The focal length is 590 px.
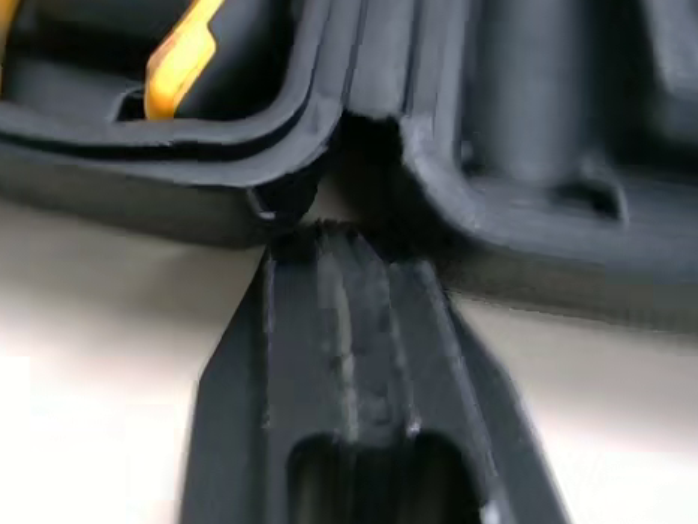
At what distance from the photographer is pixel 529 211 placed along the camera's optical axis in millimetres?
76

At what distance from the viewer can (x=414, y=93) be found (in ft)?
0.26

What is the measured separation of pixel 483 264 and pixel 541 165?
0.089 ft

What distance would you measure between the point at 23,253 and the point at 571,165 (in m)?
0.09

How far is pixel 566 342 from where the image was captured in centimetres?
9.1

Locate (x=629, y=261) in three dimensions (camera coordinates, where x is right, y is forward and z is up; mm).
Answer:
(35, 75, 0)

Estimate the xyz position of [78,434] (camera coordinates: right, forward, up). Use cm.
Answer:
(-4.1, 8.7, -2.6)

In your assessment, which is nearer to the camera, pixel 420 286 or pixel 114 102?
pixel 420 286

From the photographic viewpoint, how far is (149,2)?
90 millimetres

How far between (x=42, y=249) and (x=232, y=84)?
4.3 centimetres

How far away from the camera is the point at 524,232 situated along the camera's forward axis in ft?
0.24

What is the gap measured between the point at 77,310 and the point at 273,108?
47 mm

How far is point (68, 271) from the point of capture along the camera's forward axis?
0.09m

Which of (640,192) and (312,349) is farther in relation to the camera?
(640,192)

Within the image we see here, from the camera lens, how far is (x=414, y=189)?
0.07 m

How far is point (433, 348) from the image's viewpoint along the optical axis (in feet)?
0.20

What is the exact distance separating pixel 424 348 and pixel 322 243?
0.02 m

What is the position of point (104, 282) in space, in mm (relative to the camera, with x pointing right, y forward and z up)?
(-39, 93, -3)

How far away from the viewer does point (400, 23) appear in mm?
86
